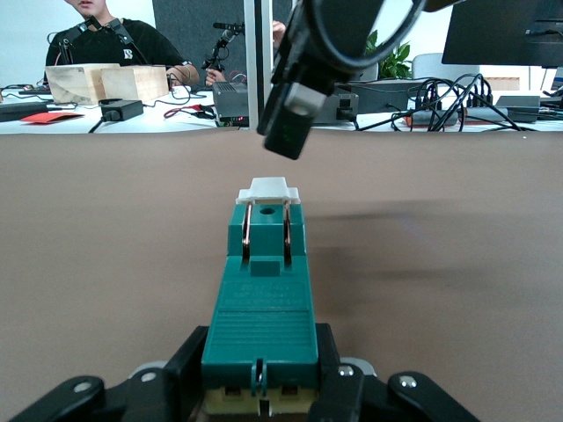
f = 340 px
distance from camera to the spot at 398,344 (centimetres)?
The spot at 398,344 is at a depth of 16.2 cm.
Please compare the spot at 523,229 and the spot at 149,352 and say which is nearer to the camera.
In this photo, of the spot at 523,229 and the spot at 149,352, the one closer to the camera is the spot at 149,352.
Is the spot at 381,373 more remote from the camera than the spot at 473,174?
no
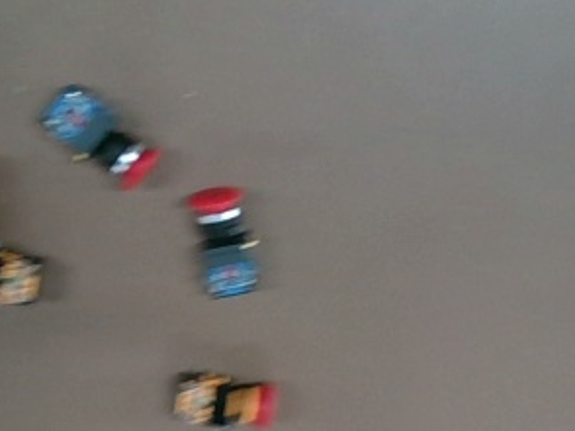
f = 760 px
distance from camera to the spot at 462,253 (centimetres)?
The spot at 462,253 is at a depth of 60.5 cm.
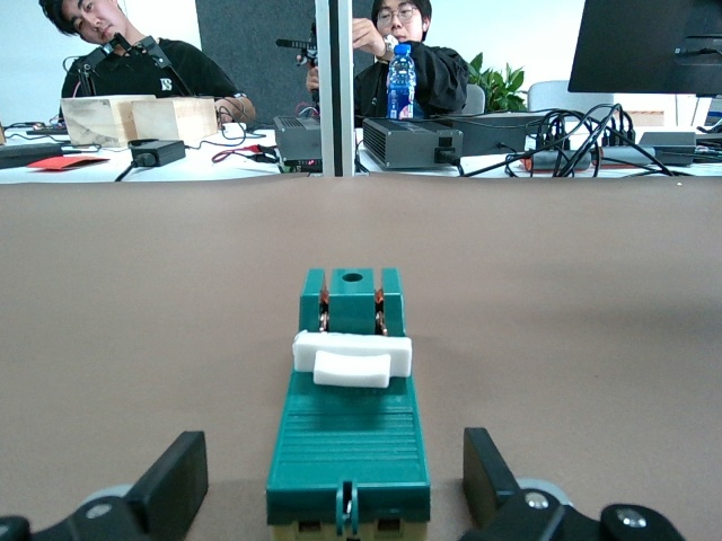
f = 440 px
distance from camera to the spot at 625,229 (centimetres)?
The spot at 625,229 is at a depth of 38.0 cm.
